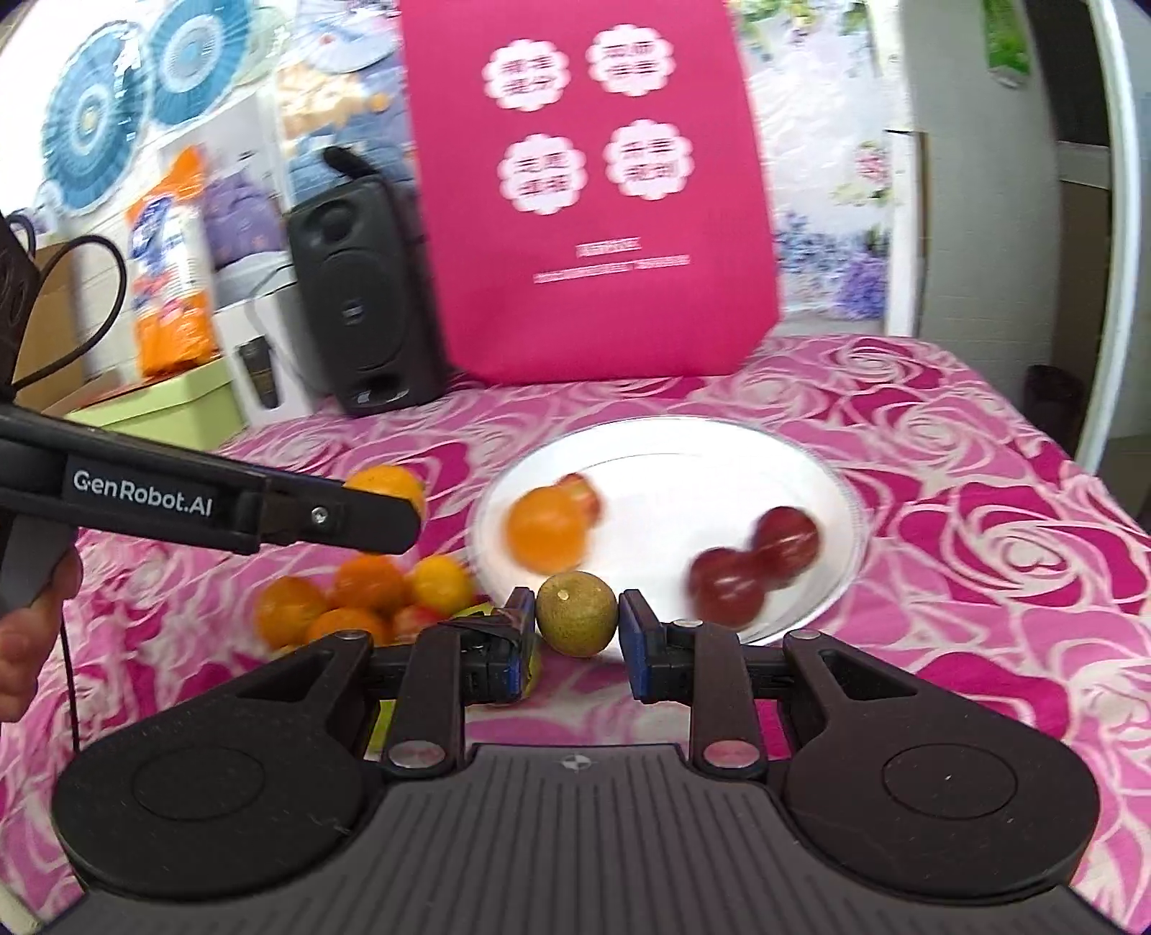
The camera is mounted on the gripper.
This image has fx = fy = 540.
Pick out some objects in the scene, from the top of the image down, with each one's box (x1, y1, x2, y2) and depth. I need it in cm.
1. pink sign board: [404, 0, 778, 383], 40.7 cm
2. orange plastic bag: [127, 147, 219, 378], 45.6 cm
3. black speaker: [287, 173, 449, 416], 44.1 cm
4. green box: [68, 359, 245, 452], 47.1 cm
5. white plate: [467, 416, 867, 642], 32.0 cm
6. orange fruit: [504, 486, 590, 575], 25.5 cm
7. red apple: [750, 506, 821, 589], 23.1 cm
8. red apple: [687, 548, 766, 629], 21.2 cm
9. orange fruit: [408, 555, 476, 619], 24.8 cm
10. orange fruit: [330, 555, 409, 617], 24.3 cm
11. orange fruit: [253, 576, 330, 649], 22.7 cm
12. orange fruit: [305, 608, 391, 646], 21.8 cm

